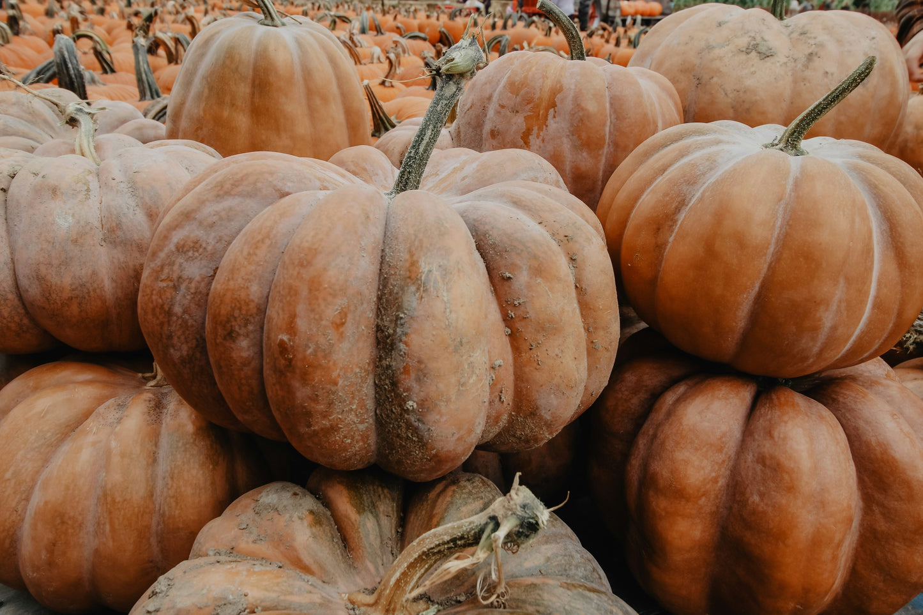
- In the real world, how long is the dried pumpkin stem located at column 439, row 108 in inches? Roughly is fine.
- 5 in
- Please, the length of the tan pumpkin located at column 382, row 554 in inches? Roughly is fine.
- 12 in
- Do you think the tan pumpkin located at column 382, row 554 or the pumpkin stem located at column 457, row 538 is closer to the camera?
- the pumpkin stem
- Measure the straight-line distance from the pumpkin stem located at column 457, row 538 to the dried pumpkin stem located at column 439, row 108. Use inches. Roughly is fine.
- 12 in
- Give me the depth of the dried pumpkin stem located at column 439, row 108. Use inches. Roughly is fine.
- 23 in
